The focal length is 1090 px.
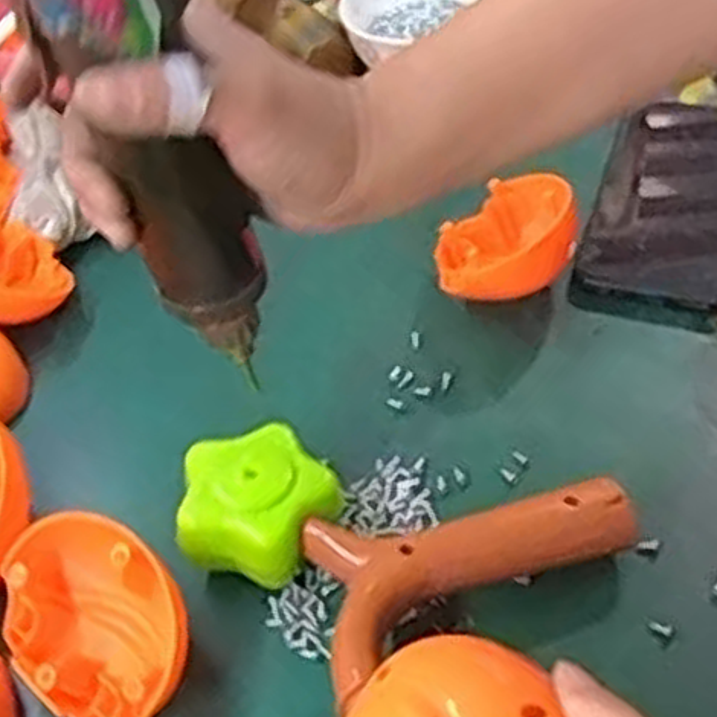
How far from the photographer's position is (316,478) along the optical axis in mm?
463

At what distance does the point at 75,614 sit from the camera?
451 mm

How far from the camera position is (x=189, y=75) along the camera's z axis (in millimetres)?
315

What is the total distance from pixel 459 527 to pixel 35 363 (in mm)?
249

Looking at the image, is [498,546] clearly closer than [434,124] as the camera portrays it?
No

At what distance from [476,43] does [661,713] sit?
25.1 centimetres

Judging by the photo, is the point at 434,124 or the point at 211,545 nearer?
the point at 434,124

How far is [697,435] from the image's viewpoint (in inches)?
20.24

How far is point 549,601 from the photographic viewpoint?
46.0 centimetres

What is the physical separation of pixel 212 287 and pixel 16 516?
0.145 metres

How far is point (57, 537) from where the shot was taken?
44.3 centimetres

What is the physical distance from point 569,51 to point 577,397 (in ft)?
0.693

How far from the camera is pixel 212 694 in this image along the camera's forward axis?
0.440 meters

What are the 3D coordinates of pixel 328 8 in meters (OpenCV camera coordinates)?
(-0.020, -0.241, 0.742)

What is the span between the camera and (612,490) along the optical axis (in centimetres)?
46.1

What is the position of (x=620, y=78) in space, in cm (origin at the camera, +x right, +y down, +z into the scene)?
(8.7, -9.5, 37.7)

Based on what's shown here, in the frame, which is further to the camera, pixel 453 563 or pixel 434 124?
pixel 453 563

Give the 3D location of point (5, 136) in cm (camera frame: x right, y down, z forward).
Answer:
(-22.8, -14.3, 67.6)

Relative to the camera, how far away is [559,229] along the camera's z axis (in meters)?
0.542

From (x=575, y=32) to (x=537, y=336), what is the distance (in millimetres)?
225

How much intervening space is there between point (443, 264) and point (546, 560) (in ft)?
0.583
